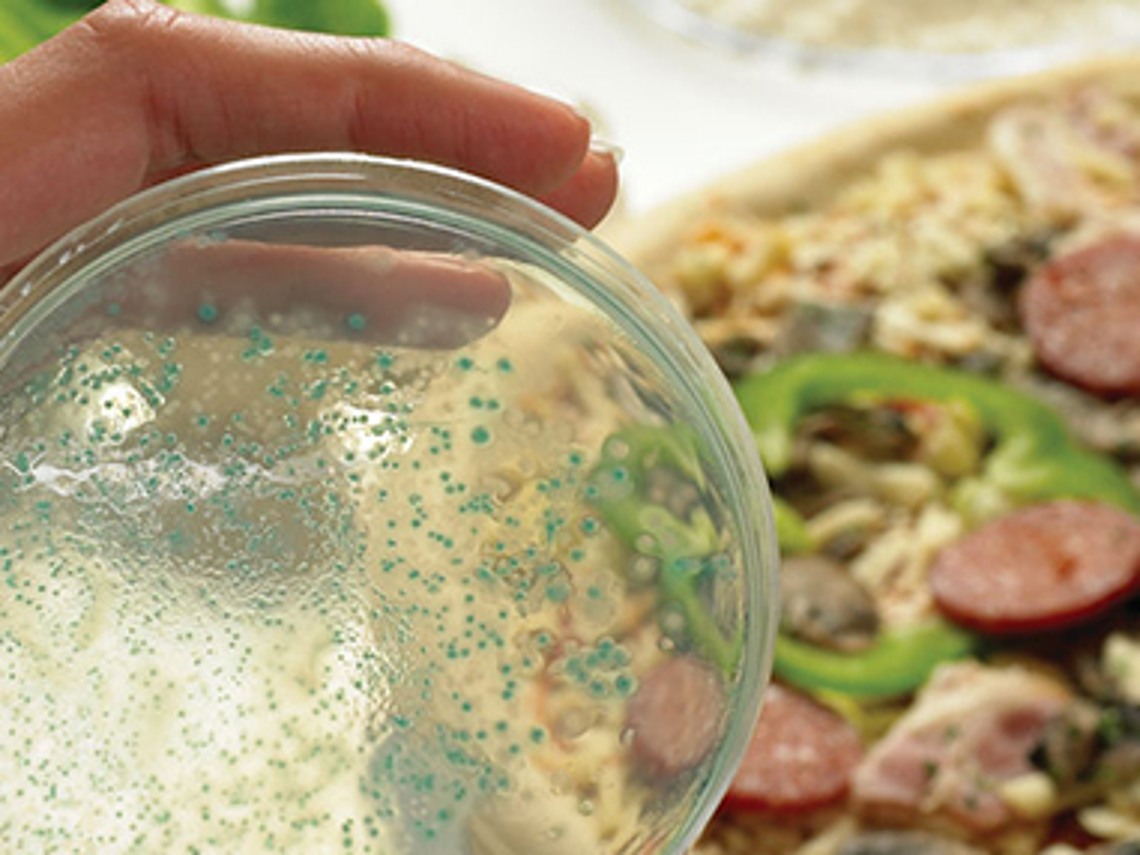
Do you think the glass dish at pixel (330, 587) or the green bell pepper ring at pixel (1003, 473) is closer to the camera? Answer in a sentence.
The glass dish sits closer.
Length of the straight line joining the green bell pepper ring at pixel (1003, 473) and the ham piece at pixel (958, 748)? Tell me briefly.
Just about 5.5 centimeters.
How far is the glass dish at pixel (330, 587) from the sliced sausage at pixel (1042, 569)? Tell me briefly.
Roughly 16.6 centimeters.
